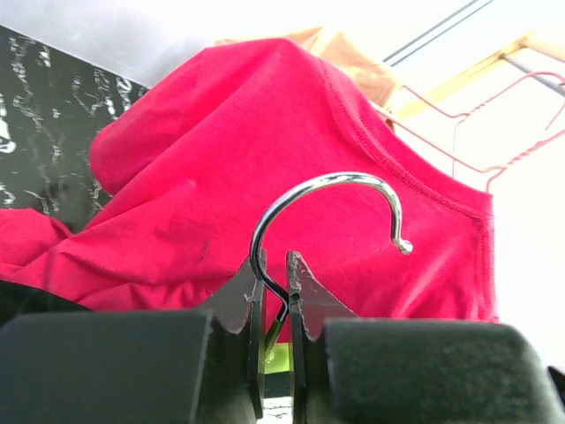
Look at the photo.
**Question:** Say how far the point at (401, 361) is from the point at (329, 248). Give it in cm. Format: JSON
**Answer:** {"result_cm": 32.5}

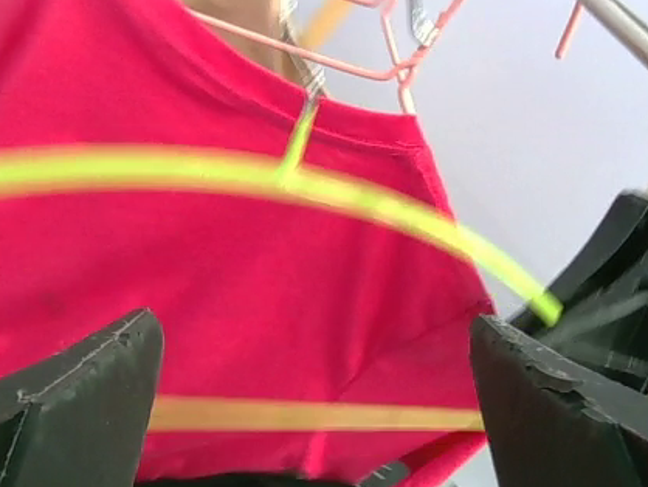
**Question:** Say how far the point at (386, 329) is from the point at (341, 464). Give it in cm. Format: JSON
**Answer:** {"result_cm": 13.7}

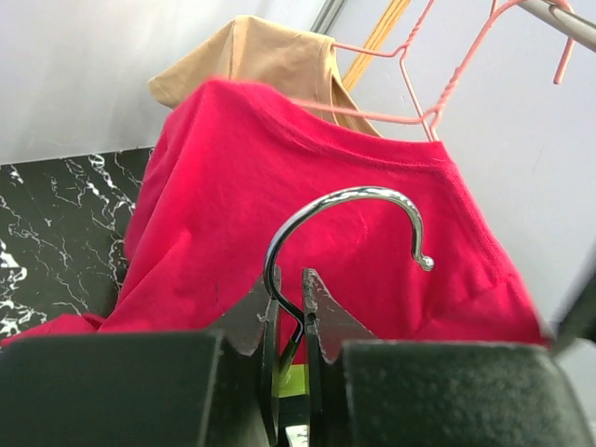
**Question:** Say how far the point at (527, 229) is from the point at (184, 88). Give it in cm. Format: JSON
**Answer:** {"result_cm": 67.1}

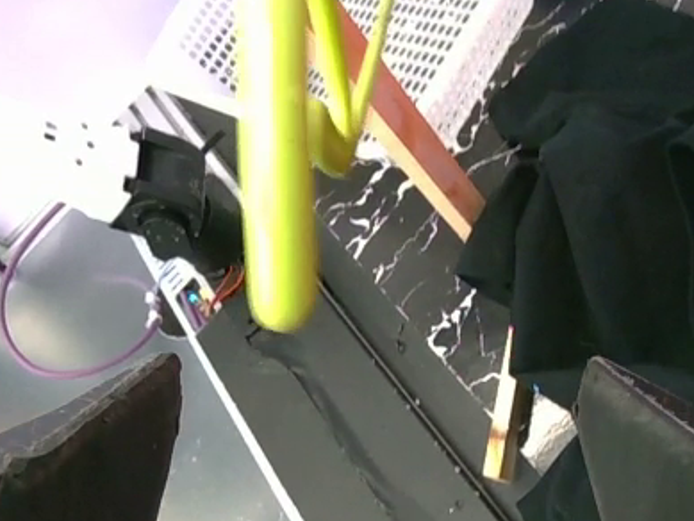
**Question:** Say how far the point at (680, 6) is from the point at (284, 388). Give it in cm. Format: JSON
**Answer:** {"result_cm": 44.9}

